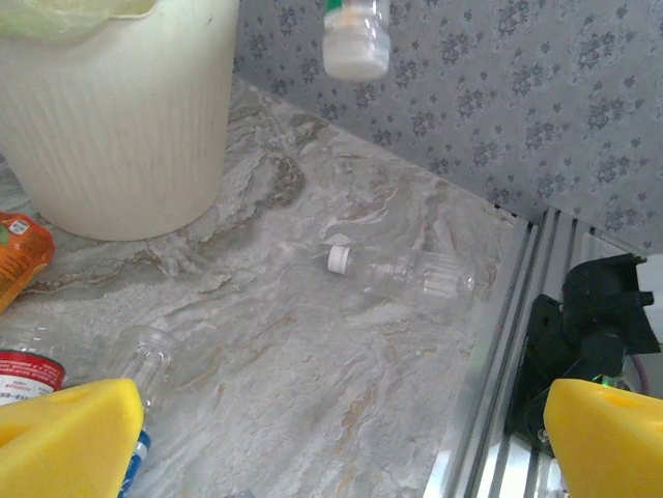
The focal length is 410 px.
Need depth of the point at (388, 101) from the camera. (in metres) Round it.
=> 0.71 metres
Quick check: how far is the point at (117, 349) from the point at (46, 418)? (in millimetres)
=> 340 millimetres
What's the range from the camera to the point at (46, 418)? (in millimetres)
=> 70 millimetres
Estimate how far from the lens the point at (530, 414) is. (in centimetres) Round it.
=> 40 centimetres
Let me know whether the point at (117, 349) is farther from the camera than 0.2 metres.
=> Yes
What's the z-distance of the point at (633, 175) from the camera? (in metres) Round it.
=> 0.59 metres
